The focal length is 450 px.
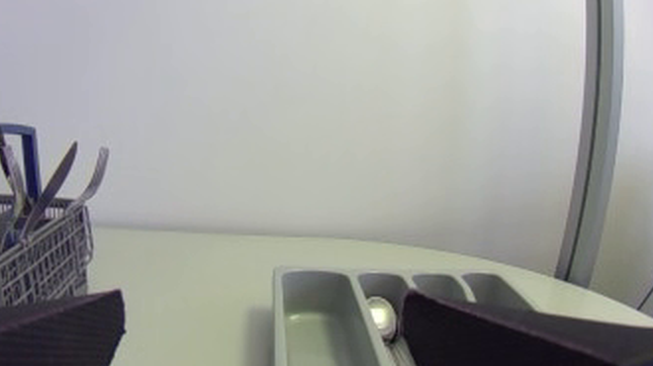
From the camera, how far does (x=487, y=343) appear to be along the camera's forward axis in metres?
0.071

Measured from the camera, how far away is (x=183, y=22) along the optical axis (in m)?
0.722

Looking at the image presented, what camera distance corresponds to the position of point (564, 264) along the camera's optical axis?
68.9 cm

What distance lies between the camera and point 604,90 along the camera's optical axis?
60.6cm

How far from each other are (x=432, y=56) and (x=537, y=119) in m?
0.269

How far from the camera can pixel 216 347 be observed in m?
0.424

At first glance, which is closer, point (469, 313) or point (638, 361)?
point (638, 361)

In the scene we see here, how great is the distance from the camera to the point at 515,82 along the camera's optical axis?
839 mm

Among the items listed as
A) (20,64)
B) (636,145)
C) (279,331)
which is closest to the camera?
(279,331)

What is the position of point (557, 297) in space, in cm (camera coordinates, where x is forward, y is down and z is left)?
(59.5, 16.7, -34.9)

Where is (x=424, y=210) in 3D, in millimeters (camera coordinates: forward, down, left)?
(859, 53, -191)

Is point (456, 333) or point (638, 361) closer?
point (638, 361)

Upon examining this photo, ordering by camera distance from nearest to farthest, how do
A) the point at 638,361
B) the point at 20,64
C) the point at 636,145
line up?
the point at 638,361
the point at 20,64
the point at 636,145

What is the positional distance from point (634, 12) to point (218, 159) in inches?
39.59

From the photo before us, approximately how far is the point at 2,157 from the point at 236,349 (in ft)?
1.017

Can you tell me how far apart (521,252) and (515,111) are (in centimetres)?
30.2

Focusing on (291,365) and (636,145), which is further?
(636,145)

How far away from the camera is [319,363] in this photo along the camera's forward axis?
0.413 meters

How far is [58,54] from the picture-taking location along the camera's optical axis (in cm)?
69.0

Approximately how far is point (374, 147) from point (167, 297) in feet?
1.521

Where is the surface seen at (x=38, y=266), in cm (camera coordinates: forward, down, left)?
(35.0, 7.8, 26.4)

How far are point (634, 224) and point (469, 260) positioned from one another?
565mm

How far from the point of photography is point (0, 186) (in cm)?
71.2
